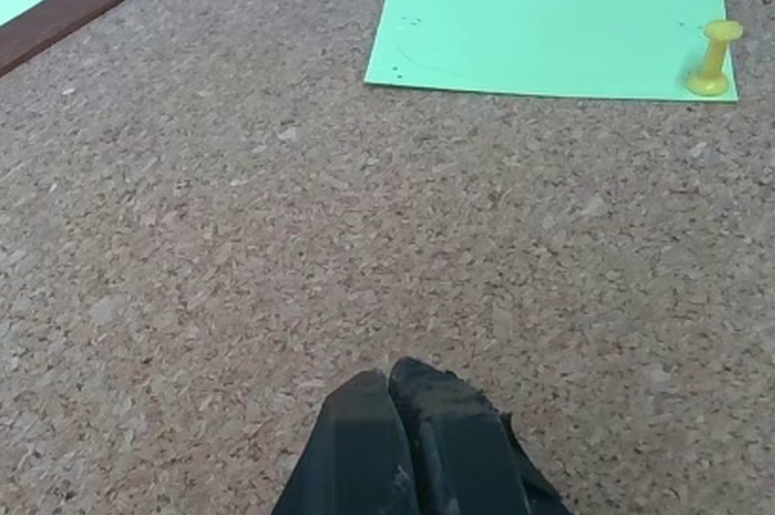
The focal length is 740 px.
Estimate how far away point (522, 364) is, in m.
0.110
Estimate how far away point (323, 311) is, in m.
0.122
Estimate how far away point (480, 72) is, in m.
0.159
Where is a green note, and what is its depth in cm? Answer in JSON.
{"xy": [582, 33], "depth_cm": 16.5}
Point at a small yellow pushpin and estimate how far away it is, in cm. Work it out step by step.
Position in the image: (707, 80)
Edges: (704, 95), (723, 20)
Apparent size = √((723 − 704)² + (95 − 20)²) = 77 px
Real size ≈ 1.5 cm
Distance = focal length × real size ÷ apparent size = 740 × 1.5 ÷ 77 = 14.4 cm
